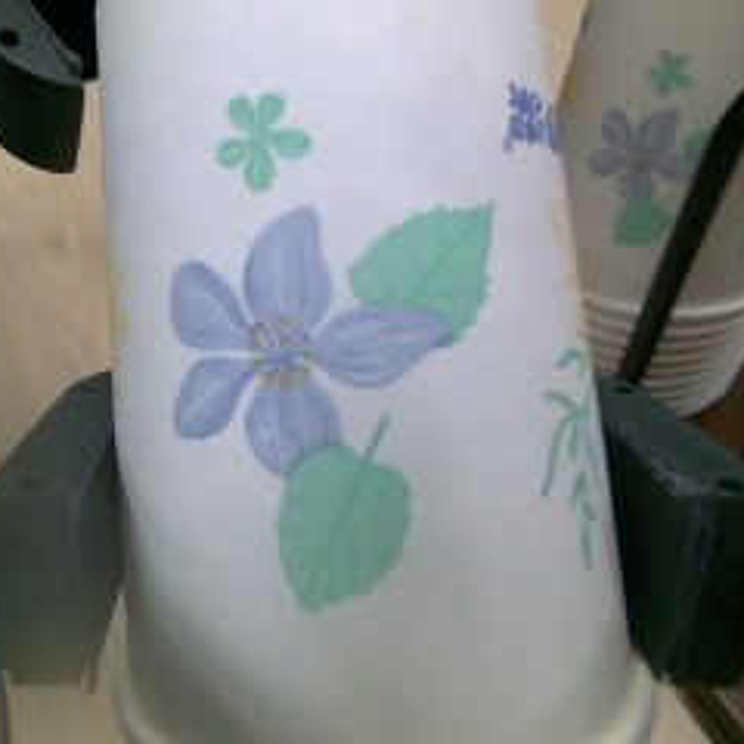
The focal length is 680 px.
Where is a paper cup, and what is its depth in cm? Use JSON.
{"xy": [376, 599], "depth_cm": 5.2}
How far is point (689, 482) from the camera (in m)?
0.062
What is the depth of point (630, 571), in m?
0.069
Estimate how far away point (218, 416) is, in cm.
5.5
